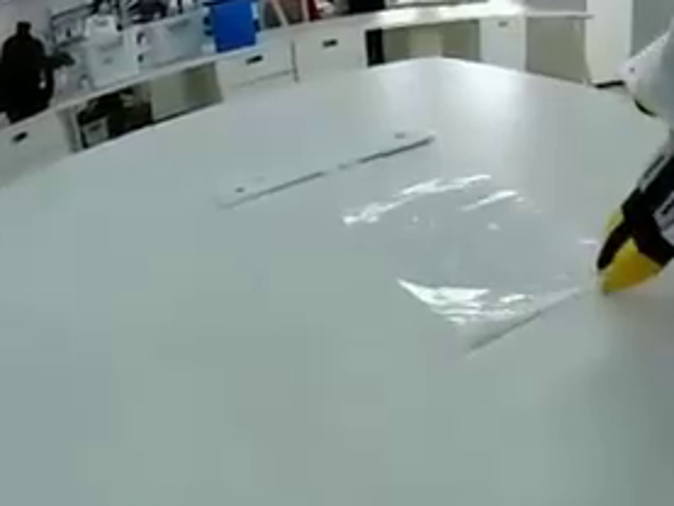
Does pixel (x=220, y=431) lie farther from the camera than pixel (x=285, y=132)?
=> No
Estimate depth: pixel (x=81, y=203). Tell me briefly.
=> Pixel (x=81, y=203) is at a depth of 71.0 cm.
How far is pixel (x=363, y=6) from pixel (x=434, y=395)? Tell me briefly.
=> The Euclidean distance from pixel (x=363, y=6) to pixel (x=434, y=395) measures 483.3 cm.
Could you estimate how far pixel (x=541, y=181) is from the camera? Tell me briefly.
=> Along the camera's viewing axis, pixel (x=541, y=181) is 51.5 cm out.
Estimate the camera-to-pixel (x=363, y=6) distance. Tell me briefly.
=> Pixel (x=363, y=6) lies at roughly 447.4 cm from the camera.
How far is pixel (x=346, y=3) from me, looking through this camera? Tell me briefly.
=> Looking through the camera, pixel (x=346, y=3) is about 452.7 cm away.
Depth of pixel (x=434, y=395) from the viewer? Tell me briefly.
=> Pixel (x=434, y=395) has a depth from the camera of 27.9 cm.
